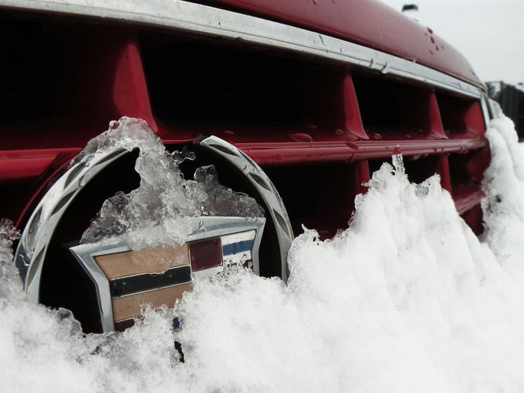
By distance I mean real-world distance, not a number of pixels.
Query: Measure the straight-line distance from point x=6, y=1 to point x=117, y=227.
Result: about 10 centimeters
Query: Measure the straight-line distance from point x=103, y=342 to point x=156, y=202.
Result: about 7 centimeters
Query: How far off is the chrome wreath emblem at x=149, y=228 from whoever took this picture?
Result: about 26 centimeters
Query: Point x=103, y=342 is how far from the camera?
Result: about 25 centimeters
